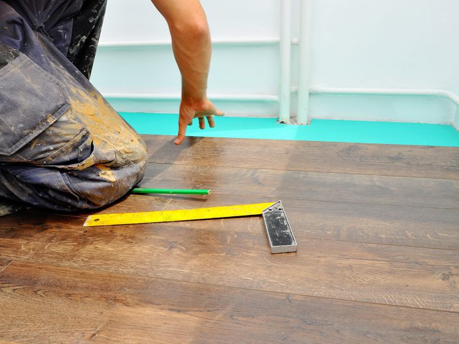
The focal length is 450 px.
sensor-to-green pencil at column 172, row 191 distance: 78.6 cm.
